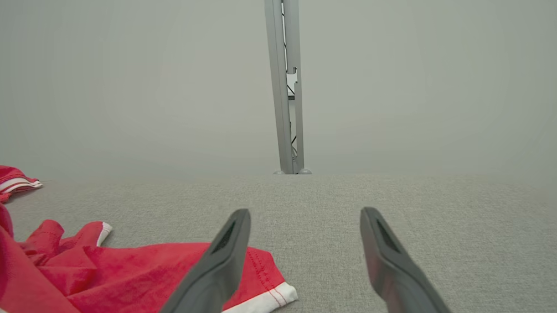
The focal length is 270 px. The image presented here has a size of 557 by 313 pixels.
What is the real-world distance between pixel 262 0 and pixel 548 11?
1.984 ft

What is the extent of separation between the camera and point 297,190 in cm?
38.8

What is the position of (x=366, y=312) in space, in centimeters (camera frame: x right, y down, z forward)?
(6.6, 11.9, 19.1)

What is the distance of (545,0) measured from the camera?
0.54m

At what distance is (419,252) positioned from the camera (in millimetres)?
244

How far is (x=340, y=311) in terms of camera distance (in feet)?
0.63

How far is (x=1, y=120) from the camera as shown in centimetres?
82.4

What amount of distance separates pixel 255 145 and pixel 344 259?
0.54 metres

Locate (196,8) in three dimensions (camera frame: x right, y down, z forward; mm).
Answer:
(-178, -320, 652)

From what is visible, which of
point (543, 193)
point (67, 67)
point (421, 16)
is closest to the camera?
point (543, 193)

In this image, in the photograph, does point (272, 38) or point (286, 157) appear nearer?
point (272, 38)

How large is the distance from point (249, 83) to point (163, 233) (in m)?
0.47

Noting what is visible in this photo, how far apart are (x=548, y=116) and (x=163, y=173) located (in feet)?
3.37

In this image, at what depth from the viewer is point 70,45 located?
0.72m

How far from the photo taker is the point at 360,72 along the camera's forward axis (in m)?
0.65

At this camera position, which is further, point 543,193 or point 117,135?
point 117,135

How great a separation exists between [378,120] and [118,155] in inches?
28.55

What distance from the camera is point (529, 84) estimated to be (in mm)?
599

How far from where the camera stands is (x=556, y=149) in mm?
638

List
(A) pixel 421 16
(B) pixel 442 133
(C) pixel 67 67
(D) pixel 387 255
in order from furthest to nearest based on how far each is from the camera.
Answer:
(C) pixel 67 67
(B) pixel 442 133
(A) pixel 421 16
(D) pixel 387 255

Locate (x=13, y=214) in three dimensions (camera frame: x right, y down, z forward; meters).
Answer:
(-0.367, 0.081, 0.386)

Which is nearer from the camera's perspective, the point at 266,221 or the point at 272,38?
the point at 266,221

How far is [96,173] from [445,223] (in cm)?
92.8
